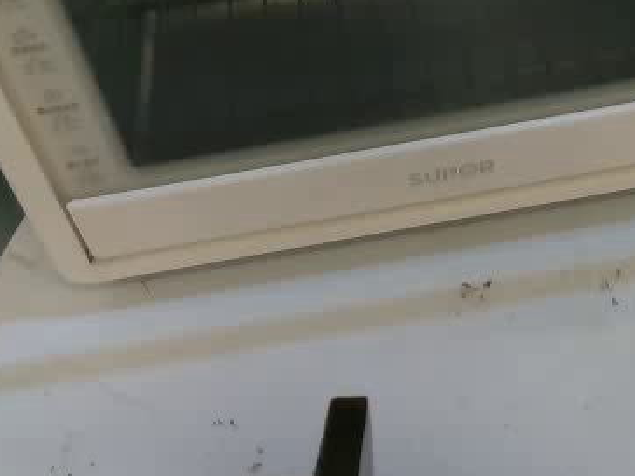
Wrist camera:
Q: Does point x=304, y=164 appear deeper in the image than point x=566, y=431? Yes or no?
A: yes
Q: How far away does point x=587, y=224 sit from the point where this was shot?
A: 52.9 cm
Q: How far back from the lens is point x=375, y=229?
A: 54.1 cm
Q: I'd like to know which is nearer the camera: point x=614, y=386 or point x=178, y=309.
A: point x=614, y=386
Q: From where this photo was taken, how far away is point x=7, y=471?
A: 48.1 cm
